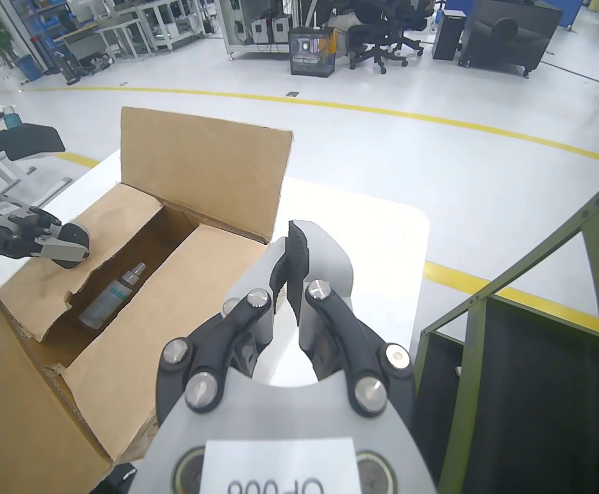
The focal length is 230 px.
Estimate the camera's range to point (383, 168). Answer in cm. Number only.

147.4

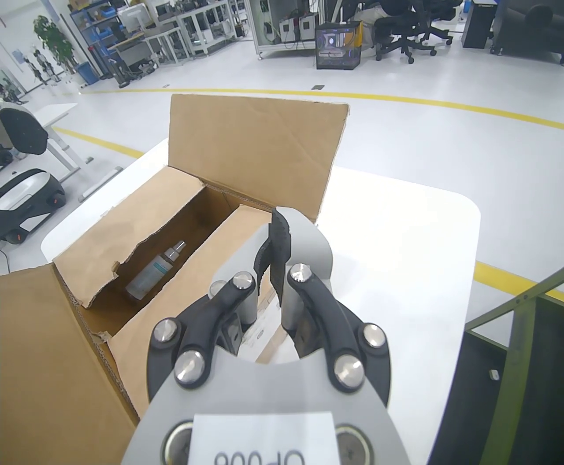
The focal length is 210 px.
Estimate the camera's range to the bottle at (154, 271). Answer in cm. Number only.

40.4

